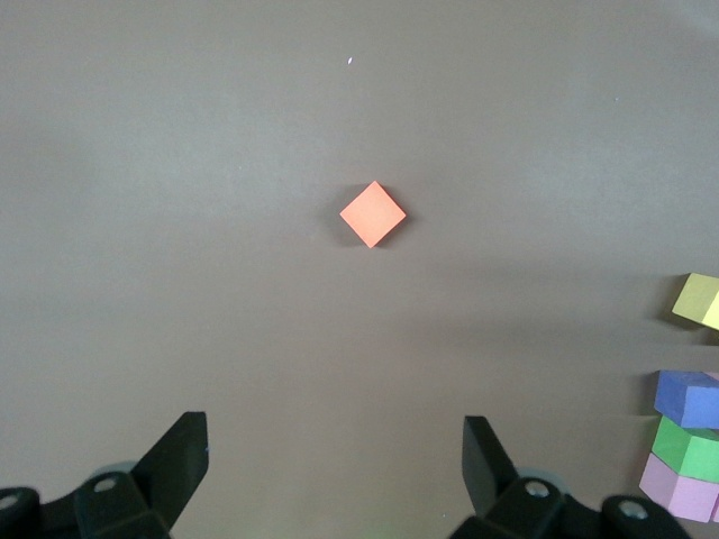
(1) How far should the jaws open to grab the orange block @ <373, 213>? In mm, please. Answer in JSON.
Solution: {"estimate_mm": 61}
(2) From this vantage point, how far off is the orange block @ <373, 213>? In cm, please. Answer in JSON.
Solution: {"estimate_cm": 55.2}
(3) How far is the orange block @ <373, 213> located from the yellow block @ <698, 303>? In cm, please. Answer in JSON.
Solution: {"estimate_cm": 45.3}
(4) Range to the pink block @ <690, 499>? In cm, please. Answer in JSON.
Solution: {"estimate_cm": 60.6}
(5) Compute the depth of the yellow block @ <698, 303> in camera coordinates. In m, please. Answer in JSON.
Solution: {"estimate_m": 0.580}
